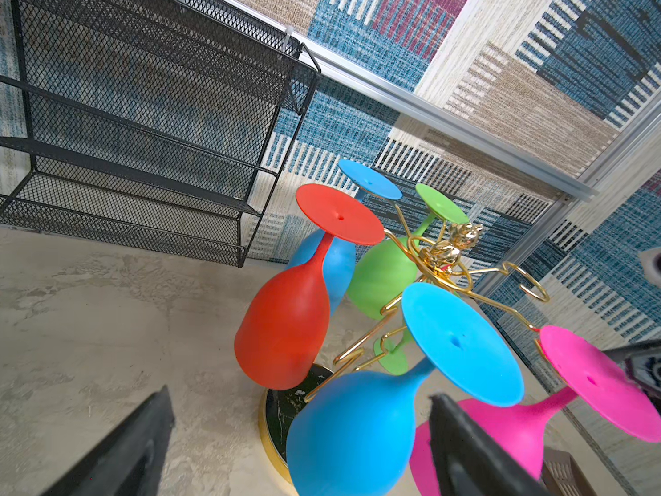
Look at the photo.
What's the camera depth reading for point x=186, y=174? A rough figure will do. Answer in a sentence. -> Seen from the camera, point x=186, y=174 lies at a depth of 483 mm.
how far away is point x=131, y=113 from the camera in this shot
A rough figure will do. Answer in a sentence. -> The range from the camera to point x=131, y=113 is 422 mm.
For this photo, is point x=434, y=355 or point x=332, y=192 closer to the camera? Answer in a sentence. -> Between point x=434, y=355 and point x=332, y=192, the one closer to the camera is point x=434, y=355.
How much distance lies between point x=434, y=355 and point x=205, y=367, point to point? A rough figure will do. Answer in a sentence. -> The direct distance between point x=434, y=355 and point x=205, y=367 works out to 359 mm.
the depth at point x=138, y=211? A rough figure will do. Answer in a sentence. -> Seen from the camera, point x=138, y=211 lies at a depth of 484 mm.
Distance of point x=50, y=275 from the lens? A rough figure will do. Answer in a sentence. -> The camera depth at point x=50, y=275 is 394 mm.
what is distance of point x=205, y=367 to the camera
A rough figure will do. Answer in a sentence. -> Point x=205, y=367 has a depth from the camera of 412 mm.
